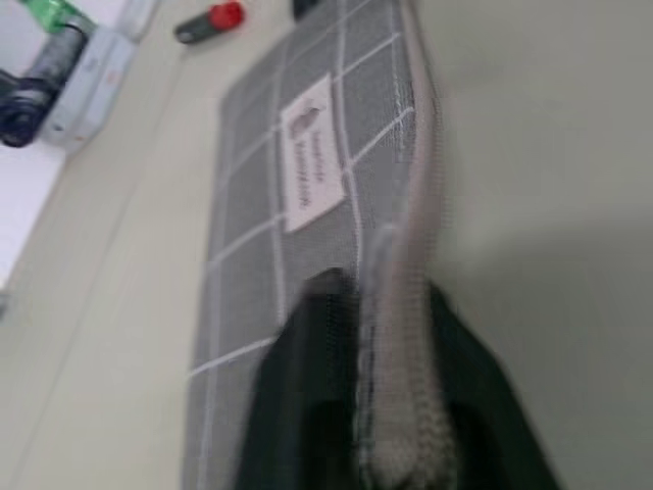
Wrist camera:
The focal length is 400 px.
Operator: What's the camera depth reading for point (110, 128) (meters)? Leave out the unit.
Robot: 0.500
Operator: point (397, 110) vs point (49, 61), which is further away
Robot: point (49, 61)
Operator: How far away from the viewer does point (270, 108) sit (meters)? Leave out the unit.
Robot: 0.172
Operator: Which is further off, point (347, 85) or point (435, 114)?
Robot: point (347, 85)
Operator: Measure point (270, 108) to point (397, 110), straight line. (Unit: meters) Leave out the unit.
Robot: 0.079
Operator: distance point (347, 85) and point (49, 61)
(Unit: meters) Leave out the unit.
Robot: 0.604
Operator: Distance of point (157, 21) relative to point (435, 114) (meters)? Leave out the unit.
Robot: 0.594
